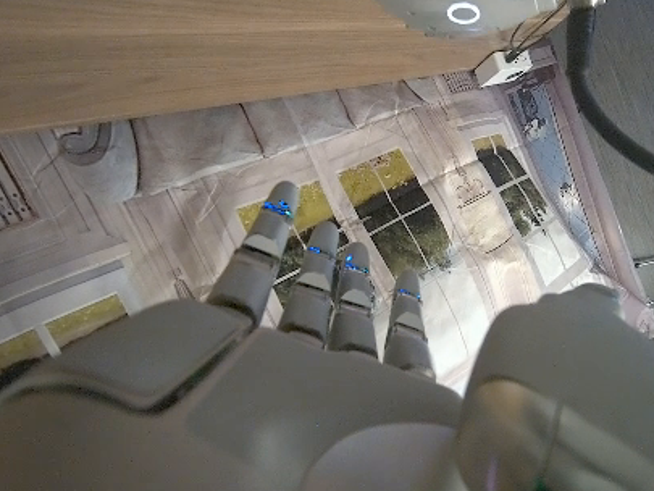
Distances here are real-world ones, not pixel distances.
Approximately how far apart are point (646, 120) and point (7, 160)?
2.223 m

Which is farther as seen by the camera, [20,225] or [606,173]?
[606,173]

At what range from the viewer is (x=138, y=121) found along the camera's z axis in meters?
0.627

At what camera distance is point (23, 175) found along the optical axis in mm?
577

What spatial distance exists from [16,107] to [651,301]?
2.460m

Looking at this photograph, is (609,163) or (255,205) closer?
(255,205)

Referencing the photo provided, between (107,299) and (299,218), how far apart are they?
29.3 centimetres

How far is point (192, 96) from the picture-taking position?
0.605 m

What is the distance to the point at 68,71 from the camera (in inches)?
19.07

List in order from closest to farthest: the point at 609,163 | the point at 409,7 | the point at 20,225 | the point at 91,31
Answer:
1. the point at 409,7
2. the point at 91,31
3. the point at 20,225
4. the point at 609,163

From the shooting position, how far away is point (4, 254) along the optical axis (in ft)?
1.827

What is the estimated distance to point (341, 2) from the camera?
50.9 centimetres

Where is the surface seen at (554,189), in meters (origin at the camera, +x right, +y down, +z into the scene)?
(0.652, -0.151, 0.927)

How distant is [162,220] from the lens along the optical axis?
61.7 cm

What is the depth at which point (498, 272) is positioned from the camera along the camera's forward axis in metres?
0.700

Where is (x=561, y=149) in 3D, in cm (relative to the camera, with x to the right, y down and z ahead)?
(68.2, -26.2, 94.5)

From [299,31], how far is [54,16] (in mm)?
260

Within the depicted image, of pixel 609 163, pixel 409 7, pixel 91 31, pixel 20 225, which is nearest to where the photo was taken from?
pixel 409 7

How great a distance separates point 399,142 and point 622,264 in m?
0.806

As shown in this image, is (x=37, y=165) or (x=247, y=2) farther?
(x=37, y=165)

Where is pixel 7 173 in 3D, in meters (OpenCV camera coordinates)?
(-0.399, -0.082, 0.573)

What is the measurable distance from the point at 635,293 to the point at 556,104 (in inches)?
22.62

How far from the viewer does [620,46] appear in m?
1.536
